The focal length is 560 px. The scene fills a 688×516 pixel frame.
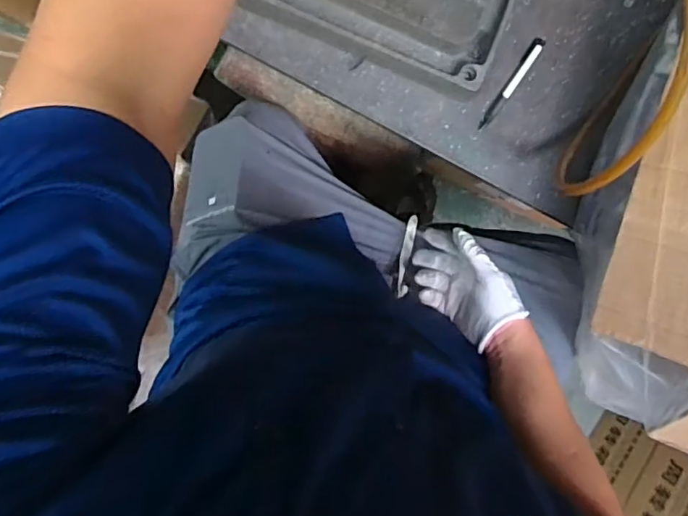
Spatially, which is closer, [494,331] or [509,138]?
[494,331]

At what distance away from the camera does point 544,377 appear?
56.1 cm

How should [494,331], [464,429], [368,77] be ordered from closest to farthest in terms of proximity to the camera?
[464,429] < [494,331] < [368,77]

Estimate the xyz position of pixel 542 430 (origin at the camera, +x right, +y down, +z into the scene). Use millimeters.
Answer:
(188, 157, 534)

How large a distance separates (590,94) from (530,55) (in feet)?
0.31

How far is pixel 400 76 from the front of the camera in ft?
2.17

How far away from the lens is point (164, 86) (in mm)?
294

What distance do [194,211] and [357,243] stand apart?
0.611ft

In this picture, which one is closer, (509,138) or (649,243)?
(649,243)

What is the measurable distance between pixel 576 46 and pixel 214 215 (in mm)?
491

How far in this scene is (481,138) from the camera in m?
0.67

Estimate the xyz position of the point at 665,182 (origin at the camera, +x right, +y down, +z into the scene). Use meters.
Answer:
(0.322, -0.075, 0.528)

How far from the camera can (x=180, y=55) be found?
0.958 ft

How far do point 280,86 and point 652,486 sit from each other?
1.05 meters

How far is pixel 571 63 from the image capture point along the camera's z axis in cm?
66.9

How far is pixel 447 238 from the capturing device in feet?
2.13

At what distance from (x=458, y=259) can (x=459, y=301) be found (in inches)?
1.96

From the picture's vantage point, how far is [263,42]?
65.5cm

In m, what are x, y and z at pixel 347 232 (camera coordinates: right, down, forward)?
(0.008, -0.033, 0.657)

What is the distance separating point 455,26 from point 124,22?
0.42m

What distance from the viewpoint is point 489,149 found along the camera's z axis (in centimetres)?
66.9

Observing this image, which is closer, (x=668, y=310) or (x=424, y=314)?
(x=668, y=310)

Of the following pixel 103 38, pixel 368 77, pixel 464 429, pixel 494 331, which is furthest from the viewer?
pixel 368 77
